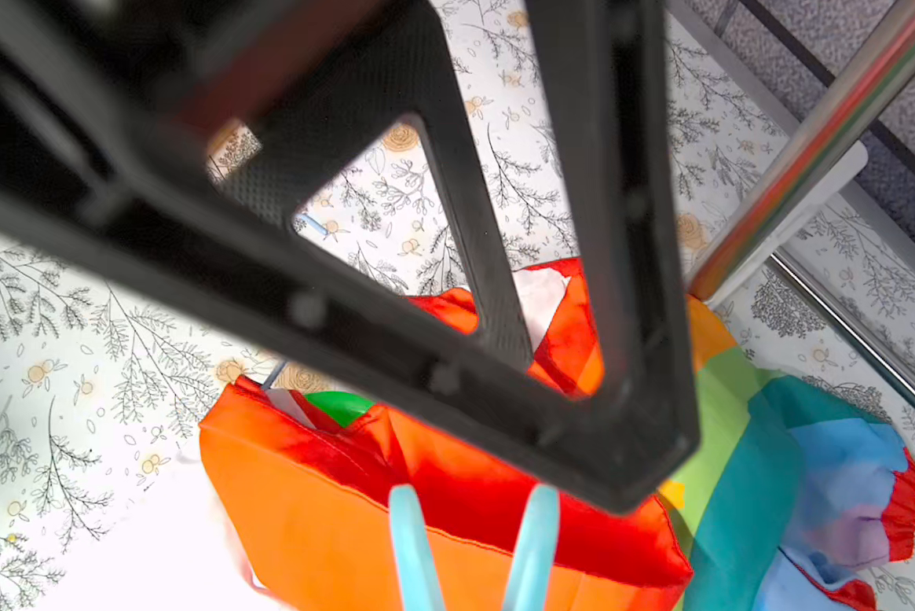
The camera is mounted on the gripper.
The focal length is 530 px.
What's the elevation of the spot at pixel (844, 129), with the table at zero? 0.206 m
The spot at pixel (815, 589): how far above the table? 0.134 m
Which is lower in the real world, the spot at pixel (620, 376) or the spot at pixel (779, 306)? the spot at pixel (779, 306)
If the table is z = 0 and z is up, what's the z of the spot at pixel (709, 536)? 0.126 m
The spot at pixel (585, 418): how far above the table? 0.324 m
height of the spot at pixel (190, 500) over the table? 0.118 m
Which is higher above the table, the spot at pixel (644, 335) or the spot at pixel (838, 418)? the spot at pixel (644, 335)
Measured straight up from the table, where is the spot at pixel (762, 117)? 0.000 m
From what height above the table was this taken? 0.386 m
